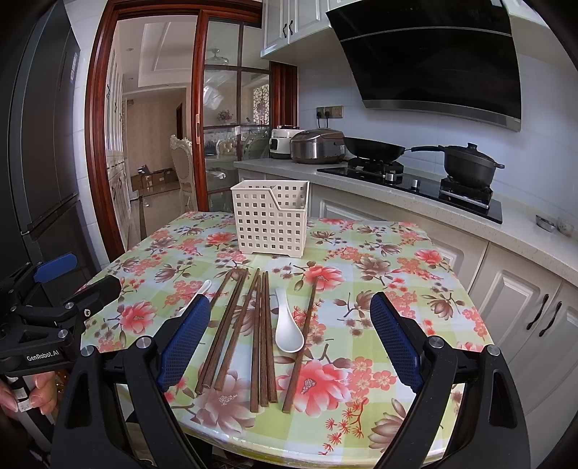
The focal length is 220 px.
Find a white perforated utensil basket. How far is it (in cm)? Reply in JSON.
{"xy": [270, 209], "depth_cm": 42.9}
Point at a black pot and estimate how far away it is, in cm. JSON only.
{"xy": [470, 168], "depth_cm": 56.1}
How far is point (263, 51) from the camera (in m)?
1.224
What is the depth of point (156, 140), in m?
4.632
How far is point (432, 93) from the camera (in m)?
0.731
